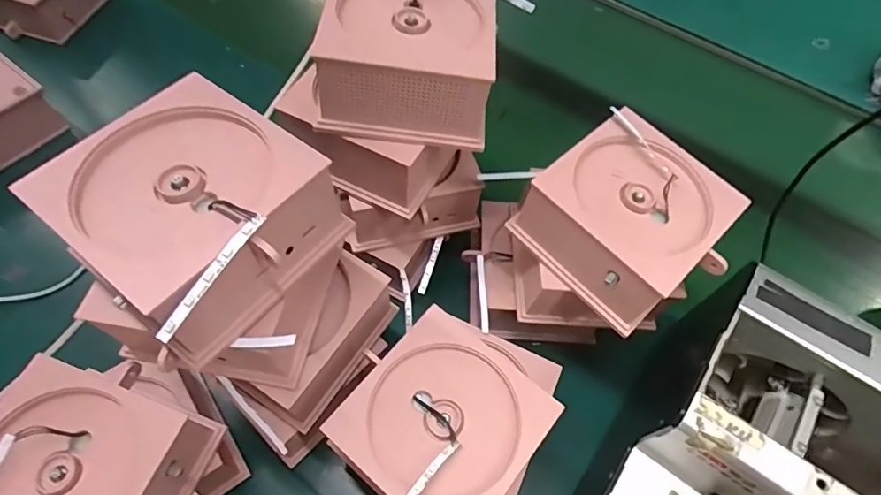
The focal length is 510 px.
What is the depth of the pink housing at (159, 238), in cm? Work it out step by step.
Endpoints: (76, 143), (245, 335)
True size: about 12.9 cm
Apparent size = sqrt((245 - 76)^2 + (335 - 143)^2) = 256 px
Distance from the camera = focal length * true size / apparent size = 510 * 12.9 / 256 = 25.7 cm
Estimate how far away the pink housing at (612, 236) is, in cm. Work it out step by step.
Endpoints: (575, 144), (720, 274)
True size: about 12.9 cm
Apparent size = sqrt((720 - 575)^2 + (274 - 144)^2) = 195 px
Distance from the camera = focal length * true size / apparent size = 510 * 12.9 / 195 = 33.7 cm
